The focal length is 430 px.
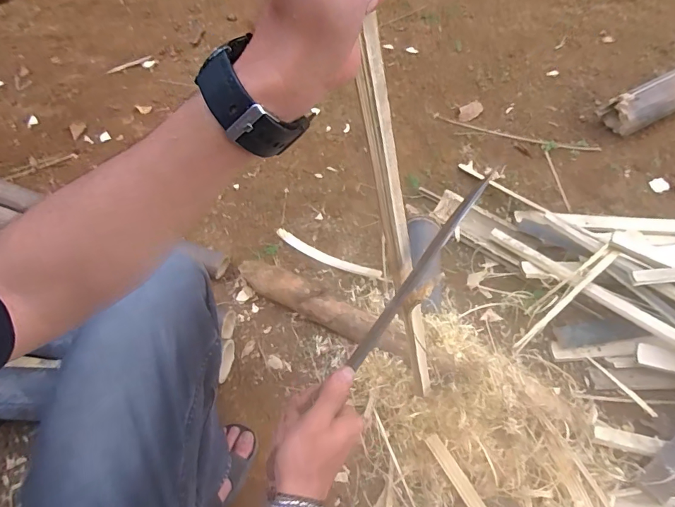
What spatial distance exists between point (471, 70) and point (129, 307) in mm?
1338

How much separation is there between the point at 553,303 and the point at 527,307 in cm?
5.0

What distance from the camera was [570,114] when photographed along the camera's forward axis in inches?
50.04

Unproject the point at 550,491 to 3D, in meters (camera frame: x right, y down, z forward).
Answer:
(0.333, 0.373, 0.676)

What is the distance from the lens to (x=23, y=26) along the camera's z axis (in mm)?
1469

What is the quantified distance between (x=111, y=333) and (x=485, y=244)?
2.644ft

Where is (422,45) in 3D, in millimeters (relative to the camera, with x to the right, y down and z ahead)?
(290, -712, 1478)

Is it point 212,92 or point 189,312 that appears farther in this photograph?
point 189,312

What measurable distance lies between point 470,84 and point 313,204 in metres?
0.703

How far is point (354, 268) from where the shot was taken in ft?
3.117

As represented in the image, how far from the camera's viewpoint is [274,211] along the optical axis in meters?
1.053

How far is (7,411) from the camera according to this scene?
2.095 ft

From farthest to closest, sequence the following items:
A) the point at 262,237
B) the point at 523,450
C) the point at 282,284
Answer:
the point at 262,237 → the point at 282,284 → the point at 523,450

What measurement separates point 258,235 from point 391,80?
685 millimetres

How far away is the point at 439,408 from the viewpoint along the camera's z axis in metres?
0.780

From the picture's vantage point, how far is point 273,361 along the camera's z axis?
847 mm

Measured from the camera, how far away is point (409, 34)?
151.4 cm

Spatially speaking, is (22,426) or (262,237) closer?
(22,426)

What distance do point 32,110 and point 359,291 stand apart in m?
1.104

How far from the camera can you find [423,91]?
1351mm

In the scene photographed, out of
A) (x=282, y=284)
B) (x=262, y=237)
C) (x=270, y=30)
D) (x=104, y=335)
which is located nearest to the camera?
(x=270, y=30)

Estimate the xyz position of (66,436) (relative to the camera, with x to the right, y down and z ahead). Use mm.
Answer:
(-269, 181, 415)

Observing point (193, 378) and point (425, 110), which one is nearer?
point (193, 378)
